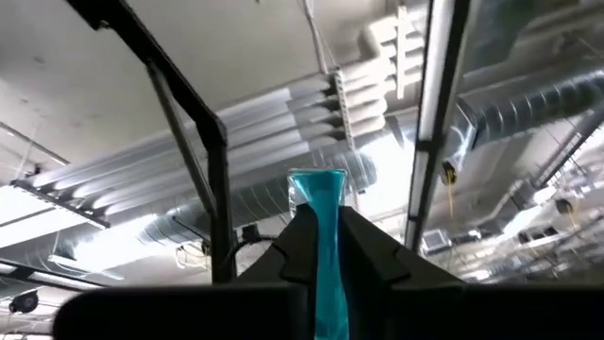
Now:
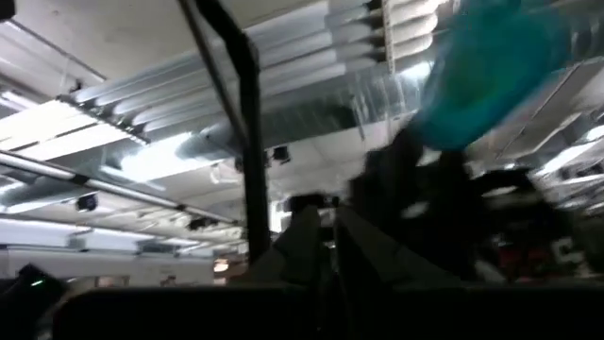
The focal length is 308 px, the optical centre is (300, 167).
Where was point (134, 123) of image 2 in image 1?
[94, 206]
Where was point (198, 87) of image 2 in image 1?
[165, 168]
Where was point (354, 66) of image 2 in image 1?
[317, 144]
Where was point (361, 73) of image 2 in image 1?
[324, 149]
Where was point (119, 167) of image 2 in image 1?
[72, 256]
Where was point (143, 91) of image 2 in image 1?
[108, 173]
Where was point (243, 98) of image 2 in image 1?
[211, 171]
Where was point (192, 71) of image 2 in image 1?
[160, 152]
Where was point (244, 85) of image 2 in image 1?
[211, 158]
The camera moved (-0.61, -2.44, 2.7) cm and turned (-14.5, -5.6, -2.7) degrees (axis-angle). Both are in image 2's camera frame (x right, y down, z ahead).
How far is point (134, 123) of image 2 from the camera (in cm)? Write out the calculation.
Match in image 1: (94, 206)
Lens distortion: small
With the camera's turn undone = (94, 206) rotated by (14.5, 5.6, 2.7) degrees = (135, 119)
Shift in y = 119 − 123 = -4 px, too small to triangulate
Depth ≈ 234.6 cm
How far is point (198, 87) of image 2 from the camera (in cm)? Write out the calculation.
Match in image 1: (165, 168)
Lens distortion: small
With the camera's turn undone = (165, 168) rotated by (14.5, 5.6, 2.7) degrees = (198, 84)
Shift in y = 84 − 87 = -3 px, too small to triangulate
Depth ≈ 200.9 cm
